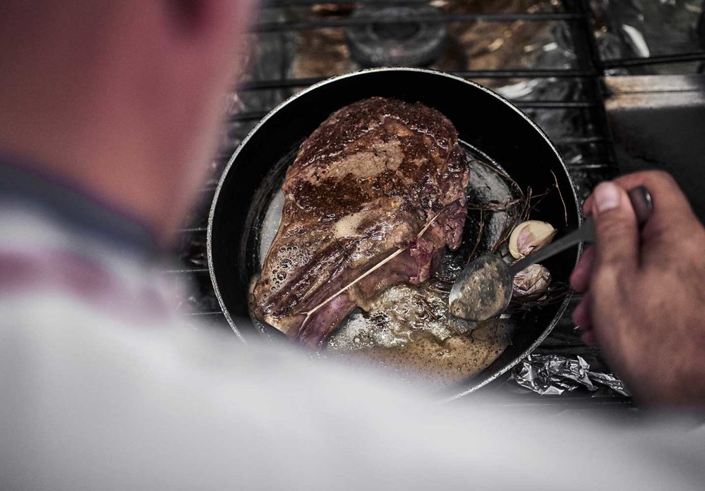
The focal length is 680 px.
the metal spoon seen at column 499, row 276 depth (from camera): 18.6 in
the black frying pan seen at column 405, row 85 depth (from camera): 21.7 in
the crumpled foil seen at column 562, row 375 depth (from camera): 20.8 in
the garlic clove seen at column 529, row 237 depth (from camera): 19.9 in
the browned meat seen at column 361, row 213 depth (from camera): 19.1 in
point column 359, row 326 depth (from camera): 20.1 in
